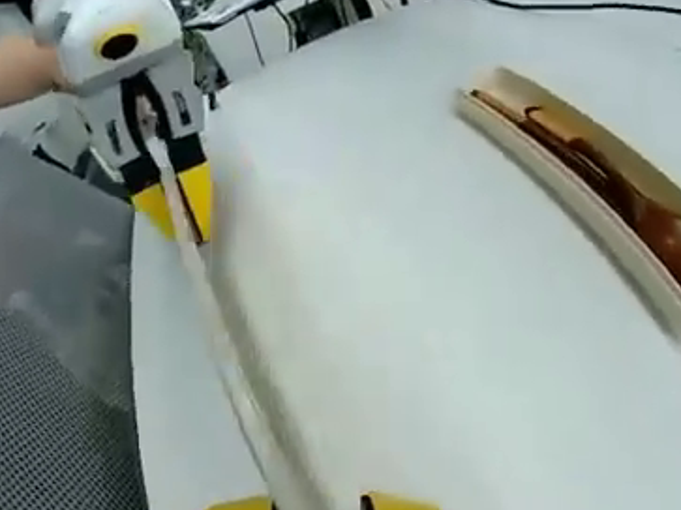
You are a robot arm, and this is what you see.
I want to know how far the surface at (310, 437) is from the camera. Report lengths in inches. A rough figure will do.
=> 6 in
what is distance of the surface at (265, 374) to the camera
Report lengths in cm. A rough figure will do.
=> 18 cm
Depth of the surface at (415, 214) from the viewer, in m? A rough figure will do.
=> 0.22 m
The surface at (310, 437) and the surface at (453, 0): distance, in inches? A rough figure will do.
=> 27 in
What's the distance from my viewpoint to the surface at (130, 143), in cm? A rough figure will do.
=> 22 cm
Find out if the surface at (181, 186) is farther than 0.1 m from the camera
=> yep
